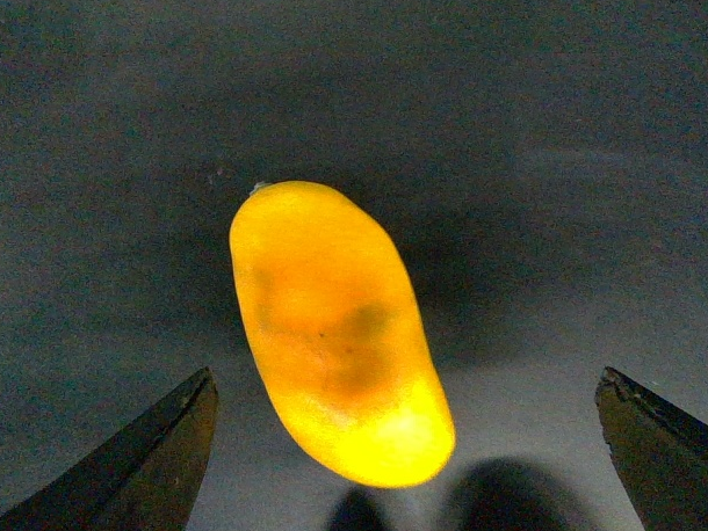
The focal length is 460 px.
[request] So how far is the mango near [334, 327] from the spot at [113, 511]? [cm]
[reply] It comes to 8.9 centimetres.
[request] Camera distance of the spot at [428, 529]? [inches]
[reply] Roughly 7.3 inches from the viewpoint.
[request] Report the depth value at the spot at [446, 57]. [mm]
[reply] I'd estimate 225 millimetres.
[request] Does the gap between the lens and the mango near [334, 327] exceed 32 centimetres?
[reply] no
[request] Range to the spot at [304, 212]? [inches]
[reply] 6.6 inches or so.
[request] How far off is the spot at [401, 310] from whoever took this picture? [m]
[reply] Somewhere near 0.156 metres.
